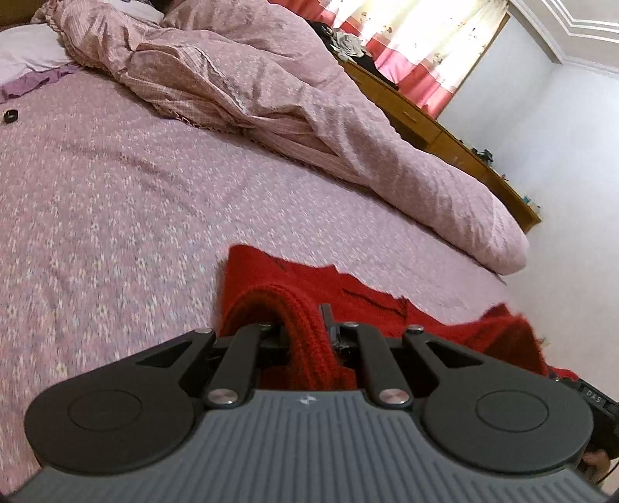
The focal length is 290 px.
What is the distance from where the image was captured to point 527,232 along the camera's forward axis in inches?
71.38

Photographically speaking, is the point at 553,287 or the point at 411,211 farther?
the point at 553,287

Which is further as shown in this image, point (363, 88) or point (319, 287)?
point (363, 88)

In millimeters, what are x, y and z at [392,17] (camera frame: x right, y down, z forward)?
(753, -2038, 1947)

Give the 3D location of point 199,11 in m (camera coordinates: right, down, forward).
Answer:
(-0.421, -0.883, 0.779)

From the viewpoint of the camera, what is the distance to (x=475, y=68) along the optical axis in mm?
2100

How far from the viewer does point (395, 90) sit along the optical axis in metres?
2.061

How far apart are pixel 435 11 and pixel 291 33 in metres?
1.990

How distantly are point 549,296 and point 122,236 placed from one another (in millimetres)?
2198

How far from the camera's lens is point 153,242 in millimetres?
282

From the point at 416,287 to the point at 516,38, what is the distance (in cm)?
311.0

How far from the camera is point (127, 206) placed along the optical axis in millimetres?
296

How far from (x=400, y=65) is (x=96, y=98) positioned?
2486mm

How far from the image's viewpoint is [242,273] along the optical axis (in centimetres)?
27.3

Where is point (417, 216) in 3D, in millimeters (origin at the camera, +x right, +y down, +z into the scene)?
(293, -72, 748)

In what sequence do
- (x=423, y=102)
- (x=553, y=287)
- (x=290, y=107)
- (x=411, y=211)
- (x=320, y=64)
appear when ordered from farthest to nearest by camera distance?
(x=423, y=102), (x=553, y=287), (x=320, y=64), (x=411, y=211), (x=290, y=107)

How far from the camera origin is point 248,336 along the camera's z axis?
0.303 feet

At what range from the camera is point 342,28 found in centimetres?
213.3

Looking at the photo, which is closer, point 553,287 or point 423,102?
point 553,287

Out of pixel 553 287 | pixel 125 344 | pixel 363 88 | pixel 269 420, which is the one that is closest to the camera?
pixel 269 420

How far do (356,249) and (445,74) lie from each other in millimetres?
2550

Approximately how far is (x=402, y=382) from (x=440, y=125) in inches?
101.31

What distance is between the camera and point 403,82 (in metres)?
2.189
